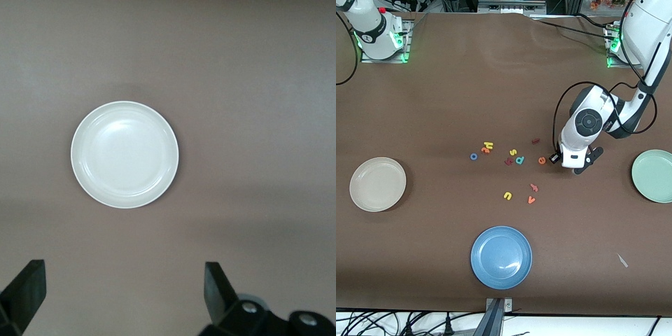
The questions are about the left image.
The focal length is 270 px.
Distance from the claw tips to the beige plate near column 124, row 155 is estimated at 0.365 m.
